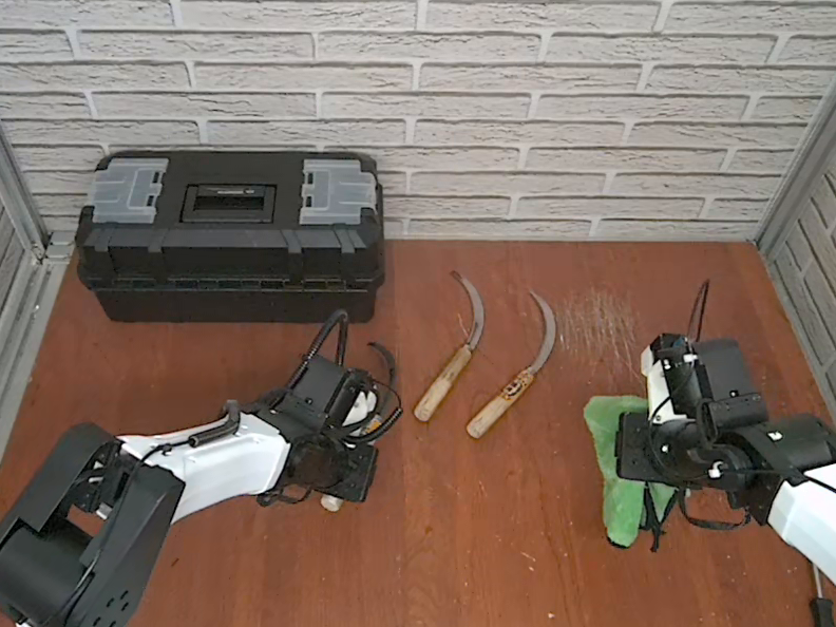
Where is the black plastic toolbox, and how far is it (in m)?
(232, 235), 0.998 m
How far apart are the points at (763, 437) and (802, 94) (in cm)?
71.8
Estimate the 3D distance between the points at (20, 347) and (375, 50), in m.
0.66
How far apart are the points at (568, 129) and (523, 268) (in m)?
0.22
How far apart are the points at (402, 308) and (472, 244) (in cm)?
19.3
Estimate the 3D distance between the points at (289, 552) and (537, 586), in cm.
29.3
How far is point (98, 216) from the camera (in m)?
1.01
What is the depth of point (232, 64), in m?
1.03
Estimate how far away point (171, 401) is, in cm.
106.1
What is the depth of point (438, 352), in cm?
109.0
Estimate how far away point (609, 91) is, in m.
1.07
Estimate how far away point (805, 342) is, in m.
1.17
